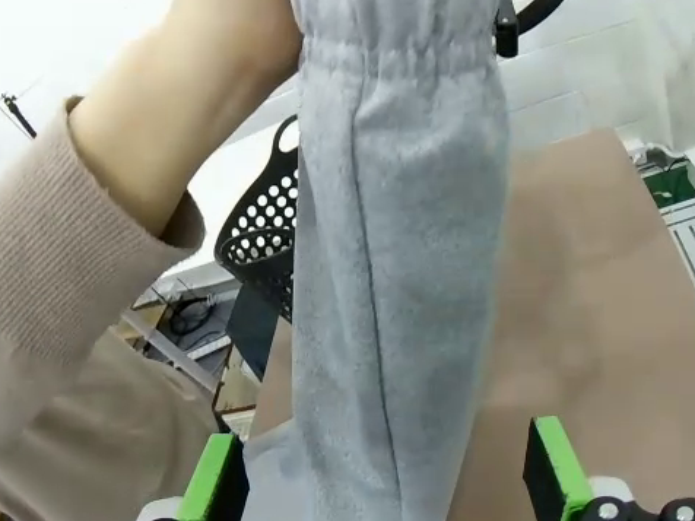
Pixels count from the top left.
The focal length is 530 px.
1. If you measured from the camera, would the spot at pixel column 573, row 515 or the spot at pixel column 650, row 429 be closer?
The spot at pixel column 573, row 515
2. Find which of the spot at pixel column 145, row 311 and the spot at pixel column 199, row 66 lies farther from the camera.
The spot at pixel column 145, row 311
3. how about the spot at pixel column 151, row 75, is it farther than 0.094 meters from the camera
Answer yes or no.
Yes
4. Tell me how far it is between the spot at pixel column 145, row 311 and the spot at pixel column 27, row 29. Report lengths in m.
1.580 meters
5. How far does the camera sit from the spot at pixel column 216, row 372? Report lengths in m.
2.204 meters
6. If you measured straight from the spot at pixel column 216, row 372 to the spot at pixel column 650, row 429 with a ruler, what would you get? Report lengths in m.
1.991 meters
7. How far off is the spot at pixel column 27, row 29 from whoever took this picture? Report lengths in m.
1.660 meters
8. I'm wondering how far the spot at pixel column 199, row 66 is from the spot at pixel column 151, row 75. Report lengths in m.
0.018 meters
